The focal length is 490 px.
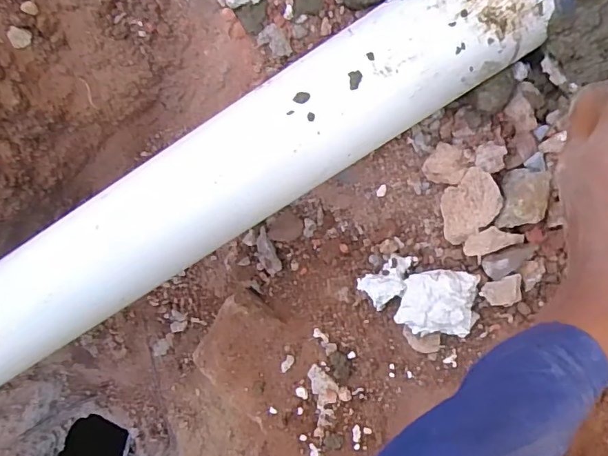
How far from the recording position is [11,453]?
0.797 m

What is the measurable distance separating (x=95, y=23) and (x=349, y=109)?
0.792ft

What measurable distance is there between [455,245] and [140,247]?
0.850 ft

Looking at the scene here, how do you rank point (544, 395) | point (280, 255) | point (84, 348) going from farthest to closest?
point (84, 348) → point (280, 255) → point (544, 395)

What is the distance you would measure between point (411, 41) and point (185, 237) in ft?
0.746

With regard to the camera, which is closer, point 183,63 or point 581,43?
point 581,43

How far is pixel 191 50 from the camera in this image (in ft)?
1.476

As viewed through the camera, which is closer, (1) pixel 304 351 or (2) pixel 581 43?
(2) pixel 581 43

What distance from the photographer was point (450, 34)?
33.5 cm

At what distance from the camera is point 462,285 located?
398 millimetres

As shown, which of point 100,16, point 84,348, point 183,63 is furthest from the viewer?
point 84,348

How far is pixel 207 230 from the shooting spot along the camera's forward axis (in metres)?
0.404

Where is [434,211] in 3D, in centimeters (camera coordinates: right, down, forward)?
(11.1, -1.4, 42.2)

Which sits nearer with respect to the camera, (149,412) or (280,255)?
(280,255)

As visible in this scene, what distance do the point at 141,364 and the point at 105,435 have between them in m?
0.265

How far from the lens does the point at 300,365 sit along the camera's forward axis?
473 millimetres

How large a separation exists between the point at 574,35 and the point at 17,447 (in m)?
0.957

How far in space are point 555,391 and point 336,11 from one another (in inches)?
13.28

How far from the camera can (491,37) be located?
338 mm

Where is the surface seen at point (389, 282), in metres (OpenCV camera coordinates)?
(0.072, 0.046, 0.420)

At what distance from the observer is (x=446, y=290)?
39.7cm

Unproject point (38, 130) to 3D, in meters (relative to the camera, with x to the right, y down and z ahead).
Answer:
(-0.262, -0.097, 0.474)

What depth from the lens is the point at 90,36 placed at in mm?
423
